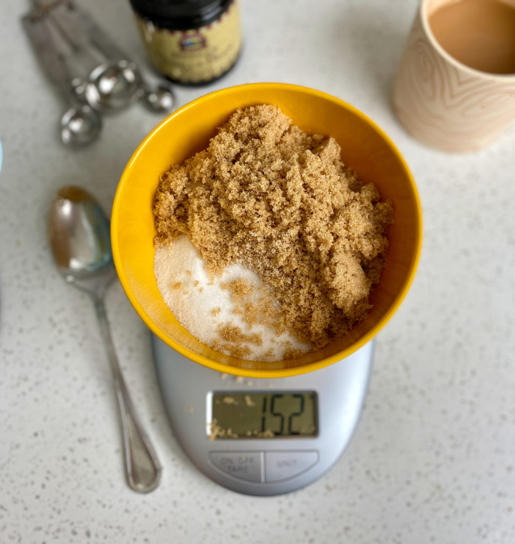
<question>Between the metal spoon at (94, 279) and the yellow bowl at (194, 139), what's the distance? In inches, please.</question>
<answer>4.3 inches</answer>
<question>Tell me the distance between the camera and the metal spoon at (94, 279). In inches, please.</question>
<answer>15.0 inches</answer>
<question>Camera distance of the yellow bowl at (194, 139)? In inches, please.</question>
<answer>12.7 inches</answer>
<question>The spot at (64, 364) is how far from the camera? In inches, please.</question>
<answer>15.0 inches</answer>
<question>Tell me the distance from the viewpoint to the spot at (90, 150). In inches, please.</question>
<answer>15.7 inches</answer>
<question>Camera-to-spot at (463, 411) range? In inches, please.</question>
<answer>15.0 inches</answer>
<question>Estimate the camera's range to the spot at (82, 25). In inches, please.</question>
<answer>16.1 inches</answer>
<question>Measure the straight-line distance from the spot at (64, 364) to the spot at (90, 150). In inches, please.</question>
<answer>5.0 inches</answer>
